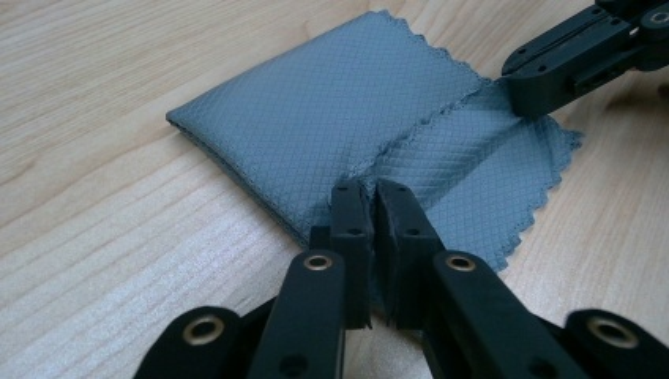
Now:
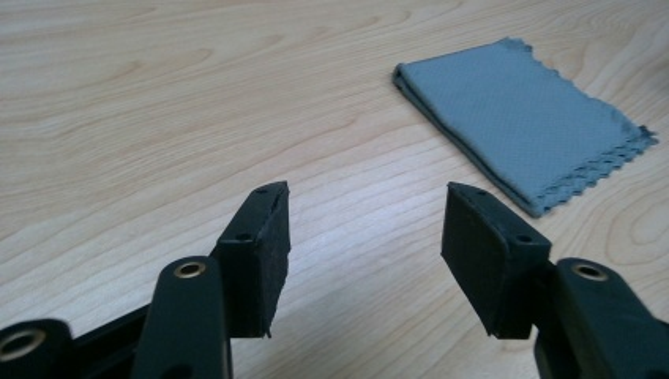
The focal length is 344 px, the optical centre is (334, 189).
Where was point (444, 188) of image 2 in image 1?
[179, 251]
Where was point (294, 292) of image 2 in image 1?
out of view
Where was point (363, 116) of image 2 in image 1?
[53, 150]
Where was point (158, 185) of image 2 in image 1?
out of view
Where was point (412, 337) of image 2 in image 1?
out of view
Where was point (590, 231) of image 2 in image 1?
hidden
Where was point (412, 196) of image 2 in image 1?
[118, 285]
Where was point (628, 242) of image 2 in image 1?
hidden
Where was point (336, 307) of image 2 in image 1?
out of view
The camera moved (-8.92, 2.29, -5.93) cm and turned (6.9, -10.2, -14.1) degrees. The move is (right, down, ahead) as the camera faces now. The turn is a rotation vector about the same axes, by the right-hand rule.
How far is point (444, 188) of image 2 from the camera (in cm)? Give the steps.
Same point in image 1: (179, 251)
Lens distortion: small
With the camera's turn undone = (179, 251) rotated by (-6.9, 10.2, 14.1) degrees = (230, 258)
Parallax in x = 230 - 444 = -214 px
Pixels from centre = 230 - 334 = -104 px
Depth = (focal length * move right - pixels from centre * move ahead) / parallax = (344 * (-8.92) - (-104) * (-5.93)) / (-214) = (-3068.48 - 616.72) / (-214) = -3685.2 / (-214) = 17.2 cm
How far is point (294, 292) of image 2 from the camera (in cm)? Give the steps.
Same point in image 1: out of view, so can't triangulate
Depth by eye ≈ 13.0 cm
